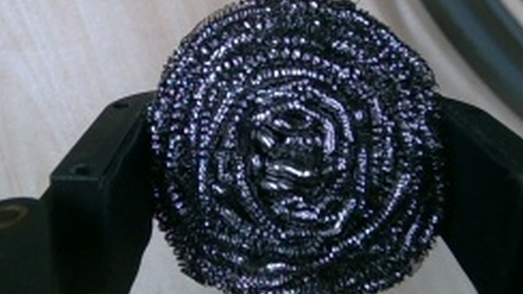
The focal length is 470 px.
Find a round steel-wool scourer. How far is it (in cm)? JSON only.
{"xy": [296, 106], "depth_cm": 7.1}
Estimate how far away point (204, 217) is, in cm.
7.2
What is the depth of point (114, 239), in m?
0.065
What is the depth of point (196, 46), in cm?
7.7
